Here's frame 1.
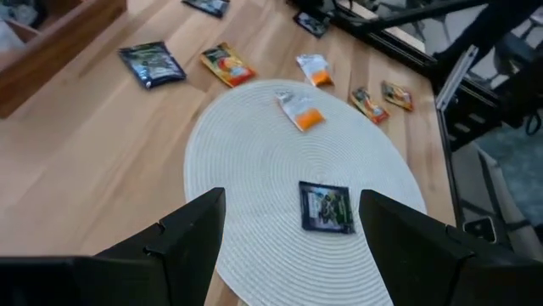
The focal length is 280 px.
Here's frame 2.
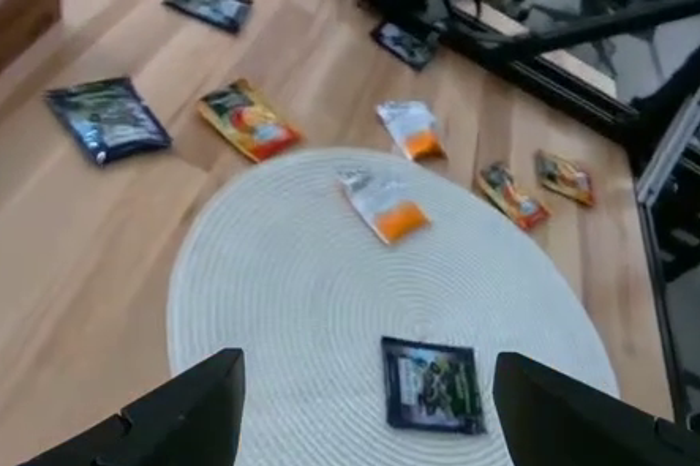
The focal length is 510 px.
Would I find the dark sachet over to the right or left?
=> Left.
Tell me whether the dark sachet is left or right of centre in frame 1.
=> Left.
